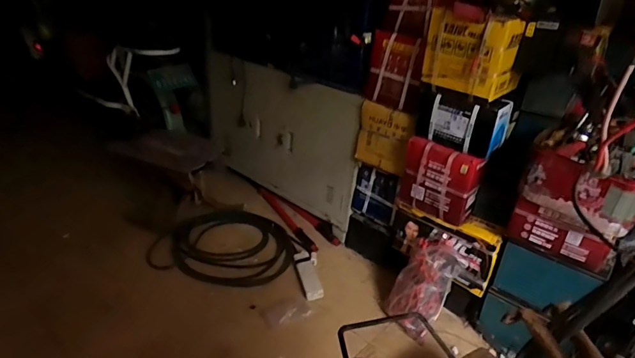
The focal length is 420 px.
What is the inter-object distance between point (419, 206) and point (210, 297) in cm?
65.8

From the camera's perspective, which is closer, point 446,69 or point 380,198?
point 446,69

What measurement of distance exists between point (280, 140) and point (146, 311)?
78.9cm

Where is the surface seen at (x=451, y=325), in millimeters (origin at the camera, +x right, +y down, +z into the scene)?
(403, 439, 1265)

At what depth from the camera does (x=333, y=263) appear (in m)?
1.424

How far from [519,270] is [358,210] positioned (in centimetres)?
56.6

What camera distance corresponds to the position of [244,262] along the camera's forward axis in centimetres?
142.8

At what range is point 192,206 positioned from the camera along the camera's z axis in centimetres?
152.7

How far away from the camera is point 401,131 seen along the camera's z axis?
4.089 ft

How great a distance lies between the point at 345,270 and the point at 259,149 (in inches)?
27.50

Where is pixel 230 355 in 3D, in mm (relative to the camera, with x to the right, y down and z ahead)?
(-221, 448, 1070)

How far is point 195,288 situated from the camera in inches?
49.04

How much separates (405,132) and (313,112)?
1.380ft

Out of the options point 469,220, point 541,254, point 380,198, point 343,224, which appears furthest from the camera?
point 343,224

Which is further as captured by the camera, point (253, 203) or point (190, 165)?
point (253, 203)

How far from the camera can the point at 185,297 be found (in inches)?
46.82

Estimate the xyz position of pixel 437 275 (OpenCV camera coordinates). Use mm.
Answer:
(335, 269, 1181)

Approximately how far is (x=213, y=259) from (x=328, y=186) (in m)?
0.490

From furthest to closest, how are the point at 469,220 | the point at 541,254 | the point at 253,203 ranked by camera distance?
1. the point at 253,203
2. the point at 469,220
3. the point at 541,254

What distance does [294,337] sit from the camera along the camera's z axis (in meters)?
1.133

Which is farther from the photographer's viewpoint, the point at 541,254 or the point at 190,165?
the point at 190,165

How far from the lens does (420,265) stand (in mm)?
1207

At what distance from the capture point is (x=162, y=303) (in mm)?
1167
